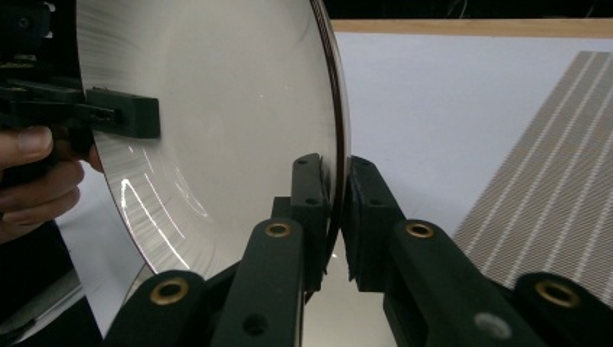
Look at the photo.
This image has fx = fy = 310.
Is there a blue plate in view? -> no
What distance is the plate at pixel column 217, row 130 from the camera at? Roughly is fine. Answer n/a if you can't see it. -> 0.16 m
